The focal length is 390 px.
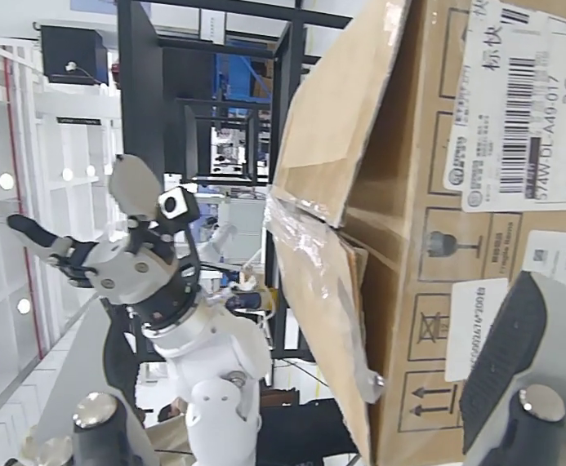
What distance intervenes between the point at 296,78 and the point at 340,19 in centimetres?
16.9

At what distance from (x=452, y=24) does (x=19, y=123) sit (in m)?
5.66

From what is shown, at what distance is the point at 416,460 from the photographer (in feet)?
0.60

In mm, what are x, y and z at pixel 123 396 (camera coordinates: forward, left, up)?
(91, 36, -37)

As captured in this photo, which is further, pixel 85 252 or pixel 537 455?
pixel 85 252

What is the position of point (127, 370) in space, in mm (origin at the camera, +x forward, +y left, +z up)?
(100, 38, -35)

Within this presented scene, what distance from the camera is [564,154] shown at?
0.16 m

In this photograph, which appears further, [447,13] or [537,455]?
[447,13]

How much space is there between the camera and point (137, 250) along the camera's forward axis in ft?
1.16

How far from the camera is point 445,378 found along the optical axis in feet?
0.58

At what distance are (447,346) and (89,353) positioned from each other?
147mm

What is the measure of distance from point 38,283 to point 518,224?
6066mm

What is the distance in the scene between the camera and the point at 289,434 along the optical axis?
1.01 metres

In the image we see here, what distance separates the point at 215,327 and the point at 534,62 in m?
0.36

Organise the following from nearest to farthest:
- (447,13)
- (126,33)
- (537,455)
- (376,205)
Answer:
(537,455) → (447,13) → (376,205) → (126,33)

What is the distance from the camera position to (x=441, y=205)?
16.0cm

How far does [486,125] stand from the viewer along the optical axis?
6.08 inches

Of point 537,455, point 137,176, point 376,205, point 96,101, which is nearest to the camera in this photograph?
point 537,455

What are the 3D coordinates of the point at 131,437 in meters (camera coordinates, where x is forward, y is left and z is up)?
(0.077, 0.029, -0.040)

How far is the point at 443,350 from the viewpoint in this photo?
17.3 cm

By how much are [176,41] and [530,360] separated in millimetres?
1221

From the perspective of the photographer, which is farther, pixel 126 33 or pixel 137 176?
pixel 126 33

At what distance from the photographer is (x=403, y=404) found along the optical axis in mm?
176
